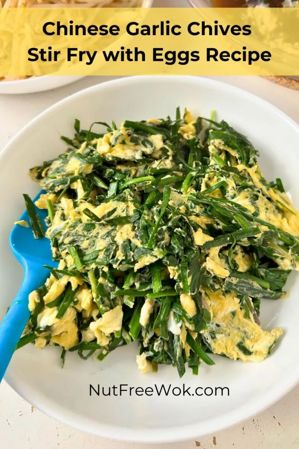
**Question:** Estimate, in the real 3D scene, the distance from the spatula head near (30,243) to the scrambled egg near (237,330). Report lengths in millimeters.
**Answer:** 165

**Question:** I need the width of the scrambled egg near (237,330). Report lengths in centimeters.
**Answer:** 3.7

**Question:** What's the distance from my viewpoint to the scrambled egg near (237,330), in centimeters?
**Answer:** 41.3

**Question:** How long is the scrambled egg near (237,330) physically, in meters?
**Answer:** 0.061

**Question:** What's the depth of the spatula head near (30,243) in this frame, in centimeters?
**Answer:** 43.2

